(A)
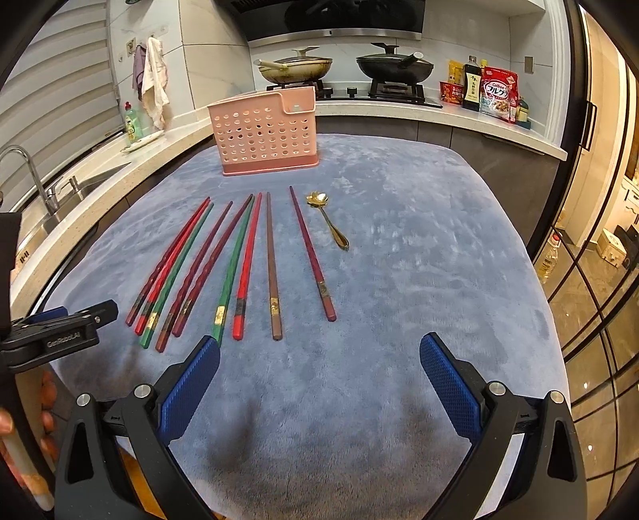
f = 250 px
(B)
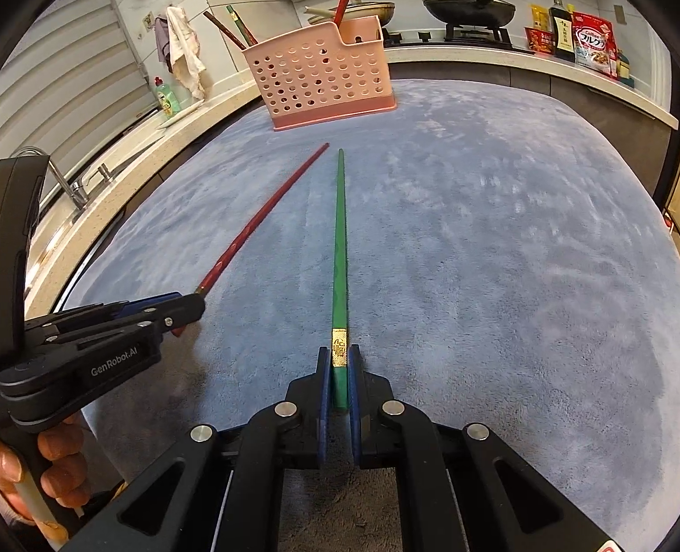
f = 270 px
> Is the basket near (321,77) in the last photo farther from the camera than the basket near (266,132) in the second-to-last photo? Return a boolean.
False
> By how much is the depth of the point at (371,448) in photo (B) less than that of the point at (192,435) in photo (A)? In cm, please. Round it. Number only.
7
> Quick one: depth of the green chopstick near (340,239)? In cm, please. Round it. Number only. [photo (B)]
17
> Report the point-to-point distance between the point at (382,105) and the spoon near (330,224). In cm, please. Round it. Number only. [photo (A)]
60
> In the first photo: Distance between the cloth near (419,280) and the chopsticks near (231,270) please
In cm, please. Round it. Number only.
19
